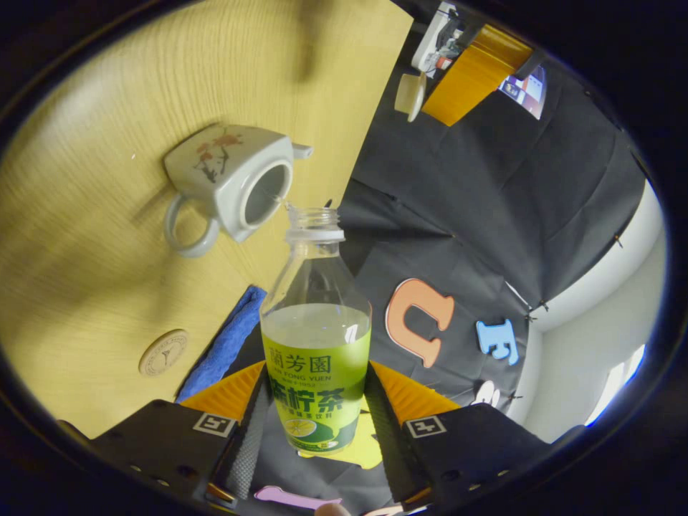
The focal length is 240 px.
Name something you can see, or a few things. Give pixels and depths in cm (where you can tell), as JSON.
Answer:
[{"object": "green-labelled water bottle", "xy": [317, 337]}, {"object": "white teapot lid", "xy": [410, 92]}, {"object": "round coaster", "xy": [163, 352], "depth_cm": 19.5}]

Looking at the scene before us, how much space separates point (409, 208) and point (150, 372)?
1129mm

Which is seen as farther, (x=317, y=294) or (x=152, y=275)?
(x=152, y=275)

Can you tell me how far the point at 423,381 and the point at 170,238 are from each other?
2.835 feet

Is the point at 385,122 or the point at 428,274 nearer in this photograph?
the point at 385,122

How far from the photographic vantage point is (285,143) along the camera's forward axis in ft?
0.376

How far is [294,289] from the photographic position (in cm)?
10.5

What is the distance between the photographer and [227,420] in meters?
0.056

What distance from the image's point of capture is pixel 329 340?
0.095 m

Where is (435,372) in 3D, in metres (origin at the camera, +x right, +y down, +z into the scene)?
(0.355, 0.480, 0.716)

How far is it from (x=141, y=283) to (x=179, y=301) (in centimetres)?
8.2

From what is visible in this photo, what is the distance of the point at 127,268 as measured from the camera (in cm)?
11.0

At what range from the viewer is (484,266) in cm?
115.0

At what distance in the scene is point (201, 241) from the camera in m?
0.099

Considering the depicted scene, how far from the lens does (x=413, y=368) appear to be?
69.1cm

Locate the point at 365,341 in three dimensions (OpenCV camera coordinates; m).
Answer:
(0.011, 0.047, 0.108)

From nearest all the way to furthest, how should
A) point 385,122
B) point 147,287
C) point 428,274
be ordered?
point 147,287
point 385,122
point 428,274

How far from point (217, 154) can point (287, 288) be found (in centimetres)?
8.8
